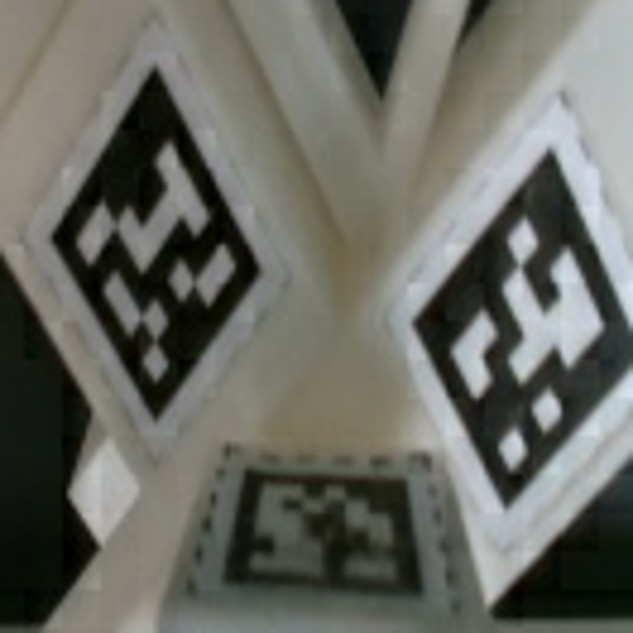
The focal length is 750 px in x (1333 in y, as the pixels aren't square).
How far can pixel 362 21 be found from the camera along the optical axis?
0.621 ft

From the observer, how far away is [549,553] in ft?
0.723

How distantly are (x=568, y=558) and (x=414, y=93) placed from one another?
142 mm

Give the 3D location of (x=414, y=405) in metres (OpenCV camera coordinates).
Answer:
(0.014, 0.007, 0.108)

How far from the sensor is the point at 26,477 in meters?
0.226

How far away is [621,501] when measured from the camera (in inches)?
8.50

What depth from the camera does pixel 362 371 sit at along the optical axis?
10.7 cm

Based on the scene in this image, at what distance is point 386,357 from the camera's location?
0.107 metres

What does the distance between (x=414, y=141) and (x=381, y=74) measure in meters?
0.090

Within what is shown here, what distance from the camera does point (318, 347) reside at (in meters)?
0.106

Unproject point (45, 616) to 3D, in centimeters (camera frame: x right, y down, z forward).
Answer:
(-8.7, 5.4, 23.8)

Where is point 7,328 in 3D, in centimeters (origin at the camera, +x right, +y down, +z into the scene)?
(-9.0, 0.2, 21.5)

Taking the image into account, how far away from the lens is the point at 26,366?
0.714ft

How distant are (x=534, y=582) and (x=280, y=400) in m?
0.138

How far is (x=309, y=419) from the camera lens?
0.109 metres
